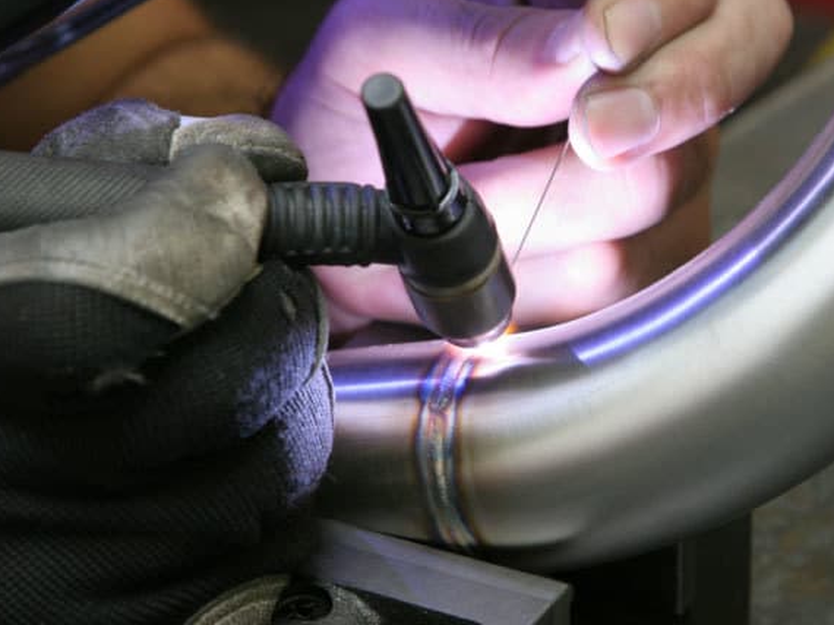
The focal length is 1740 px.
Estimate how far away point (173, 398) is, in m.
0.394
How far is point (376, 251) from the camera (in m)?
0.409
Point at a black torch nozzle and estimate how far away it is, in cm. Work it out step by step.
Position in the image: (438, 226)
Endpoints: (376, 76), (485, 340)
Size in the image = sqrt((485 - 376)^2 + (340 - 76)^2) = 286 px
Physical size: about 6.6 cm
Distance = focal length * physical size / size in the image = 1740 * 6.6 / 286 = 40.2 cm
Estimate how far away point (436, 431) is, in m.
0.458
